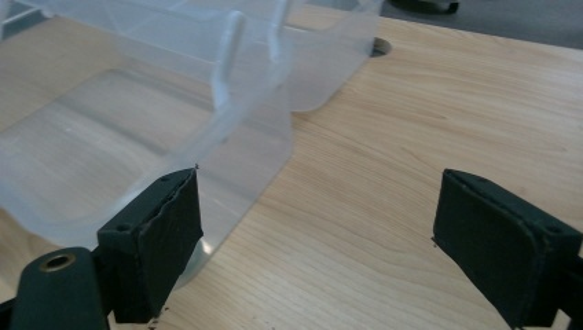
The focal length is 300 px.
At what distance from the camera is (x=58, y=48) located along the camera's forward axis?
45.8 cm

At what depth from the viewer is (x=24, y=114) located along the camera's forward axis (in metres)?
0.354

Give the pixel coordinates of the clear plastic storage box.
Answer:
(139, 103)

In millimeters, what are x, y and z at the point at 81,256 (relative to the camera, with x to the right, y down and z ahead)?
(-43, 19, 61)

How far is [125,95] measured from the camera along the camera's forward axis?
14.21 inches

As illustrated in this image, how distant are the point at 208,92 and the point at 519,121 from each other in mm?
324

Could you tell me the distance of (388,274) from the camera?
201 mm

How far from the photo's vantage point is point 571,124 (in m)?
0.274

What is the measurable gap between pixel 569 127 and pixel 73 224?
1.254 feet

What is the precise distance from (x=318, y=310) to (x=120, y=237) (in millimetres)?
159

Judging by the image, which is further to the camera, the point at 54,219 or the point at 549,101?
the point at 549,101

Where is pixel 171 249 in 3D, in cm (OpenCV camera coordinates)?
(-3.1, 2.2, 7.7)

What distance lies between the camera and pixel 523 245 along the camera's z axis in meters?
0.065

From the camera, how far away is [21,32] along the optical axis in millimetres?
510

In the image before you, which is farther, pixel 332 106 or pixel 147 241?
pixel 332 106

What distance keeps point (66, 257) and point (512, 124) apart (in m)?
0.341

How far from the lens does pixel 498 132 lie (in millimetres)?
275

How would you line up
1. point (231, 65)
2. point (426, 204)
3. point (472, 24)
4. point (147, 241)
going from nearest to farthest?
point (147, 241) → point (231, 65) → point (426, 204) → point (472, 24)
